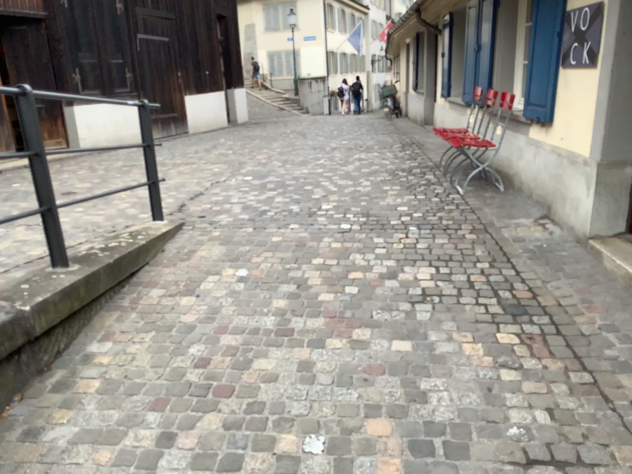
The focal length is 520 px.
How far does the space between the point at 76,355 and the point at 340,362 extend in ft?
4.33

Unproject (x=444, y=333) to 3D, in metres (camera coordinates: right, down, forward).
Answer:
(0.68, 0.49, 2.62)

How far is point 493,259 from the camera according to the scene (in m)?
3.44

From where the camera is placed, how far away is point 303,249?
3.79 metres

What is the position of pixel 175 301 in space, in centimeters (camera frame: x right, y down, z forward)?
(-81, 38, 309)

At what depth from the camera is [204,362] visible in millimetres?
2465

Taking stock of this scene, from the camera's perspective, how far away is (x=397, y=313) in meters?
2.83

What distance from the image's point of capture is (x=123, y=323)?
2857 millimetres

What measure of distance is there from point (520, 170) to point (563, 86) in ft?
3.28

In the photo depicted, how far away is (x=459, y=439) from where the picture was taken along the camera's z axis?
192cm

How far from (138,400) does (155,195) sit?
7.81 ft

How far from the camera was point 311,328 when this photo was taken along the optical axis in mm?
2725

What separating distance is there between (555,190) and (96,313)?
325 cm

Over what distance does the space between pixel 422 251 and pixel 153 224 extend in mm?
2127

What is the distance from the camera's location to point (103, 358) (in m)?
2.54

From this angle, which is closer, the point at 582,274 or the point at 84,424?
the point at 84,424

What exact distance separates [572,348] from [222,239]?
2.57m

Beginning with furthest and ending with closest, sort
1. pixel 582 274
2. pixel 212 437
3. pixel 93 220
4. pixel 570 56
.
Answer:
pixel 93 220 > pixel 570 56 > pixel 582 274 > pixel 212 437

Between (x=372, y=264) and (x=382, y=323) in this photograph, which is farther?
(x=372, y=264)

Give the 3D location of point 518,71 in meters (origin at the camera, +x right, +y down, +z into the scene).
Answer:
(1.82, -1.45, 4.53)

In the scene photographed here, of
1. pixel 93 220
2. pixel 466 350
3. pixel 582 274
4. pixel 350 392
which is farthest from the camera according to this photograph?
pixel 93 220

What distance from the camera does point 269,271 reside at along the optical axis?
344cm

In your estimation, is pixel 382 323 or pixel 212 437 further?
pixel 382 323
